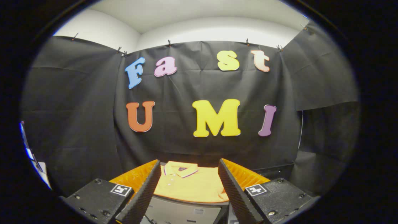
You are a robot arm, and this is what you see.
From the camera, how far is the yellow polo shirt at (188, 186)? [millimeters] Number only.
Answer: 336
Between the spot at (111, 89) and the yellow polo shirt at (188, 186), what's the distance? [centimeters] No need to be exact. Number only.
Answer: 113
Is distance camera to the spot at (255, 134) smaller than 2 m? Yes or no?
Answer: yes
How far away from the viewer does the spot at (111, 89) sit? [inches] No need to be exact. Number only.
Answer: 34
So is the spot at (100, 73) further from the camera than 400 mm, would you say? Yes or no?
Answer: yes
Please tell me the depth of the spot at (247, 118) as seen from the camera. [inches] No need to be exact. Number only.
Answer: 34
